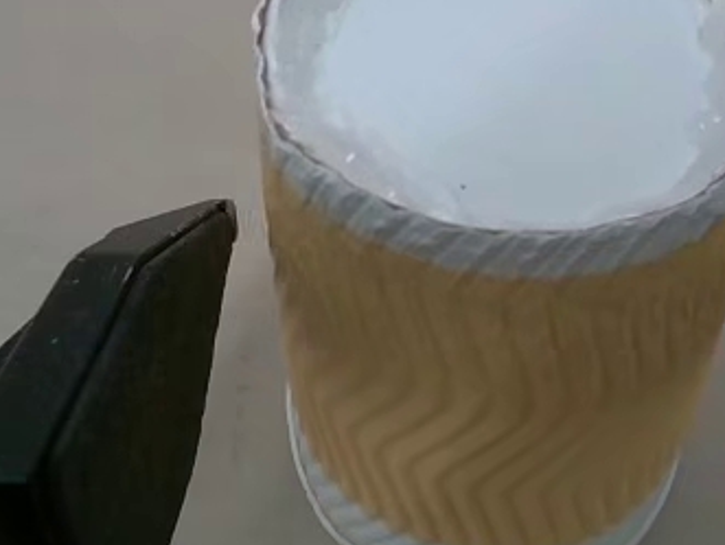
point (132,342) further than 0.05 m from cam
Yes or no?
Yes

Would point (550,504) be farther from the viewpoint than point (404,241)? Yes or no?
Yes

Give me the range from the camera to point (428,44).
Its depth is about 0.086 m.

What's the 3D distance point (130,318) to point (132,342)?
Estimated: 0.002 m.

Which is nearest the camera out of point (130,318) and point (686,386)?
The nearer one is point (130,318).

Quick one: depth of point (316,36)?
Depth: 0.087 m.

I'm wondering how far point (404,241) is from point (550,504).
Roughly 0.047 m.

